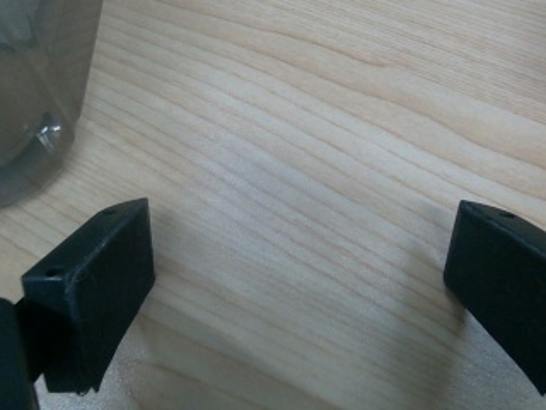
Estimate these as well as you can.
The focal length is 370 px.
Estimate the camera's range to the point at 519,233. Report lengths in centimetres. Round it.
7cm

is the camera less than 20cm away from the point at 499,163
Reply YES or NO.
YES

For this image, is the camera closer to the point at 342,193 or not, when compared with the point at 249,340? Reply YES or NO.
NO

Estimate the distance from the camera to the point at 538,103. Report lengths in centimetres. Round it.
13cm

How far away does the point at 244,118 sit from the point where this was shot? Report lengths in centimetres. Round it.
13cm

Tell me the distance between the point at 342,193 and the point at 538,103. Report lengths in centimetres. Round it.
8cm

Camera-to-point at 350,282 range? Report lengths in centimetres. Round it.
10cm

